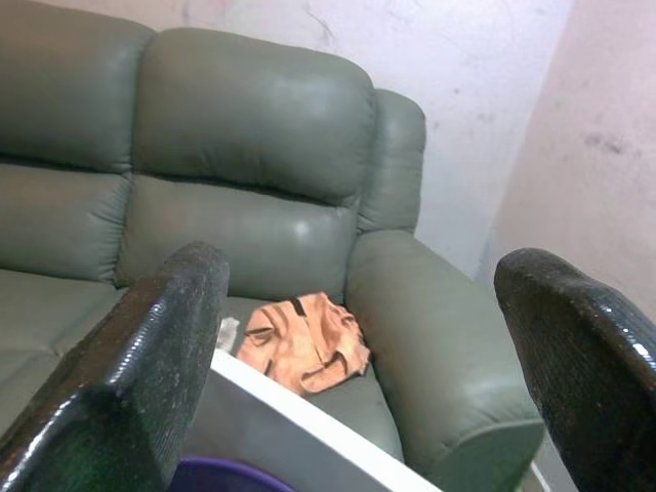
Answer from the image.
<question>How much is the distance from the cloth at pixel (303, 342) to the point at (171, 268) in centimeters? Leave out the unit.</question>
<answer>70.7</answer>
<question>How much is the distance from the point at (311, 241) to the point at (220, 371) in centimeters? Leave out the unit.</question>
<answer>56.9</answer>
<question>How much is the distance from the point at (265, 159) to the point at (313, 212) in centimeters? Leave out the unit.</question>
<answer>15.9</answer>
<question>How much is the distance from the point at (273, 73) to the point at (565, 140) in centimeters? Leave out the unit.</question>
<answer>77.1</answer>
<question>What's the range from the camera to the cloth at pixel (303, 342) in centimeters? Leave out the unit.</question>
<answer>76.4</answer>
<question>How far from the camera would you say the point at (171, 268) is in centimeters? Leave out the unit.</question>
<answer>8.2</answer>
<question>Give me the range from the camera to the point at (311, 241). Measure in centimeters. Leave out the unit.</question>
<answer>93.3</answer>
<question>I need to know: is the point at (565, 140) nearer the camera than the point at (220, 371) is? Yes or no?</question>
<answer>no</answer>
